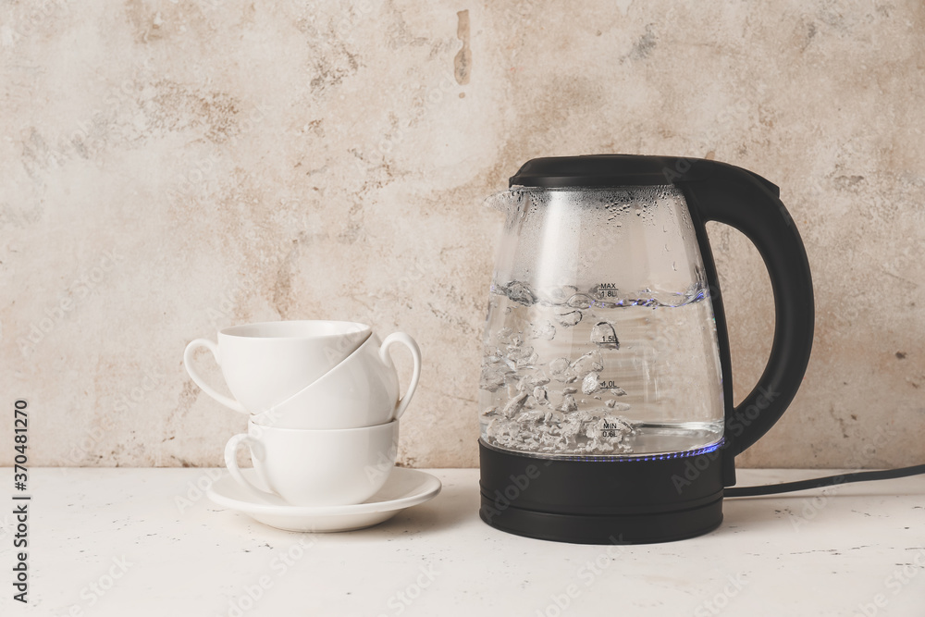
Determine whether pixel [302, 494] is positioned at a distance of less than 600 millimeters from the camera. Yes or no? no
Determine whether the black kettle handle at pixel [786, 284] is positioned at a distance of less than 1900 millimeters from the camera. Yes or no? yes
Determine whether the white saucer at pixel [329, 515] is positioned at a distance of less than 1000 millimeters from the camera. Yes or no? yes
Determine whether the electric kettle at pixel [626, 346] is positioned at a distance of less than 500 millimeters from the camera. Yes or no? no
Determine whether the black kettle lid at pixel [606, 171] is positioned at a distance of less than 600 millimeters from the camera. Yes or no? no
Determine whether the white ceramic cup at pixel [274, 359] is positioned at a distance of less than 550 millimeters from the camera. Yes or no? no
